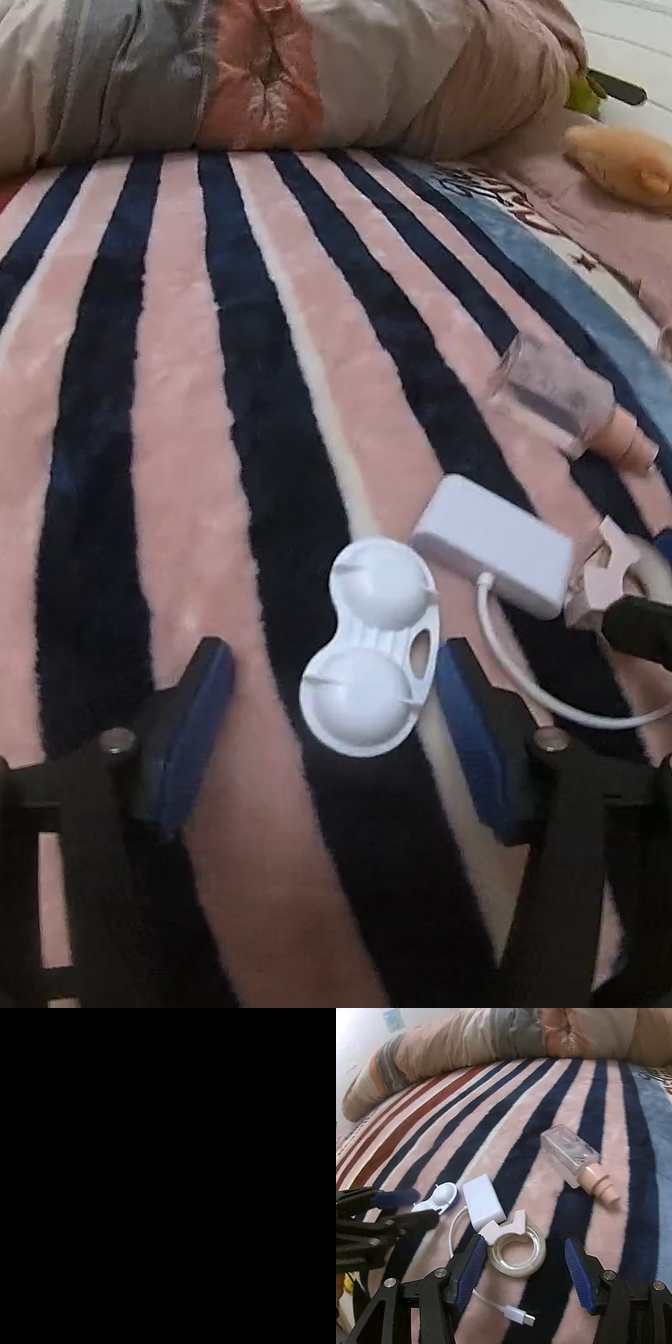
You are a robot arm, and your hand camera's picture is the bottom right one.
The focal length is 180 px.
Could you estimate how far the point at (603, 1063) is from the camera, in inches?
Answer:
Approx. 14.1 in.
What is the distance between the camera and the point at (663, 1210), in inches?
Answer:
Approx. 4.3 in.
What's the depth of the point at (543, 1333) in this frame, in inches?
Answer:
Approx. 3.2 in.
How far away from the viewer does the point at (468, 1201) sit, in inches?
Answer:
Approx. 6.2 in.
